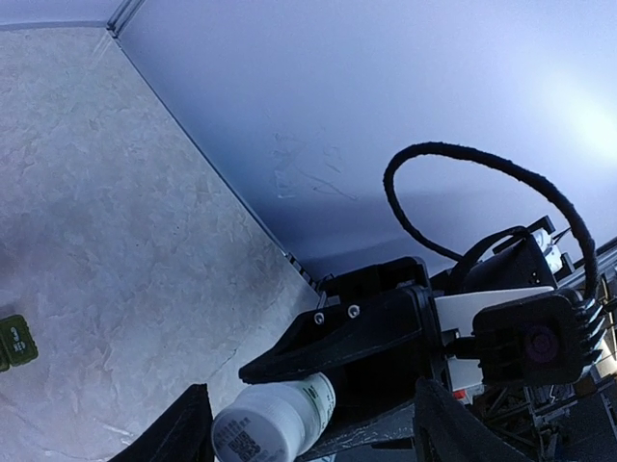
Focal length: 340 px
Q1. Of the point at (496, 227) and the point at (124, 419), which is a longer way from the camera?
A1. The point at (496, 227).

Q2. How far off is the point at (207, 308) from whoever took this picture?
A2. 42.4 cm.

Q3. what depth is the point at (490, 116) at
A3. 51.3 cm.

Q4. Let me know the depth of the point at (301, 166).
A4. 64.1 cm.

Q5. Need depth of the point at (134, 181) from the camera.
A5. 42.6 cm.

